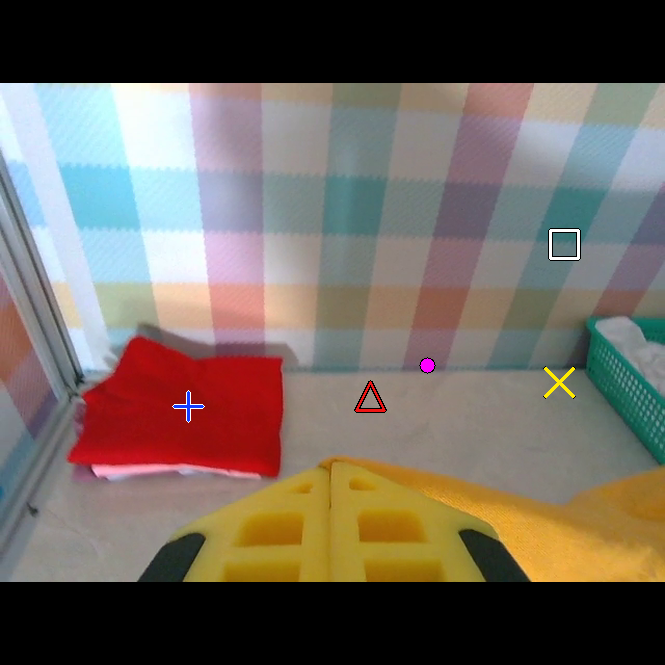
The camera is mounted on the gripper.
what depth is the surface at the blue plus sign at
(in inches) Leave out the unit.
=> 22.8
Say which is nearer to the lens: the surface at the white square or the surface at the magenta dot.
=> surface at the white square
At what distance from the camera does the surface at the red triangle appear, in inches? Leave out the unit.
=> 27.6
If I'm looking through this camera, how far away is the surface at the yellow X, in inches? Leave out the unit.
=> 30.3
